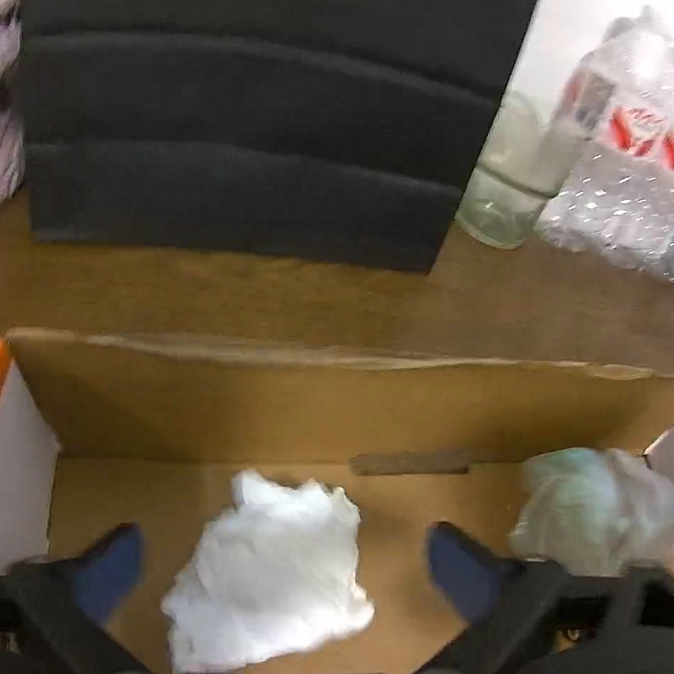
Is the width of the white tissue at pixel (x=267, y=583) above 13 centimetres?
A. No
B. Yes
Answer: A.
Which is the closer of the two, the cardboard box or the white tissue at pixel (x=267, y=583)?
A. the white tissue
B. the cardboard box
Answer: A.
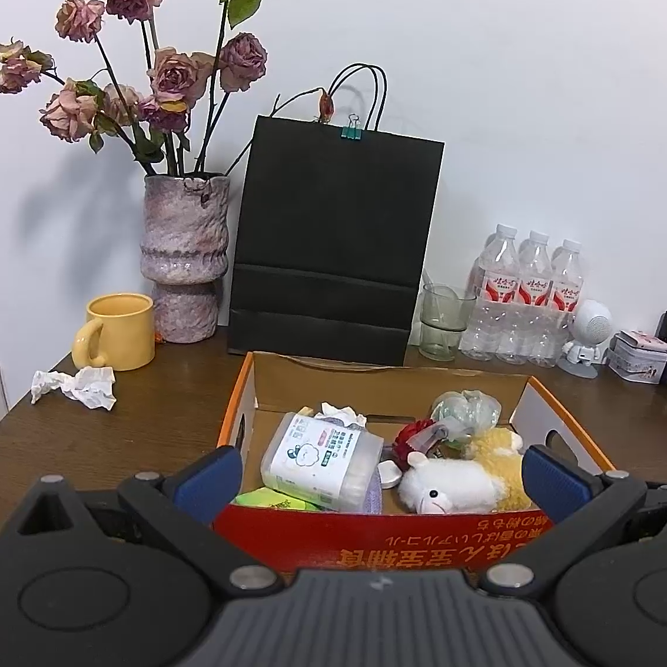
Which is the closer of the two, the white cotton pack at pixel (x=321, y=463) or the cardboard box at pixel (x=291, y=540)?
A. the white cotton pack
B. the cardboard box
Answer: B.
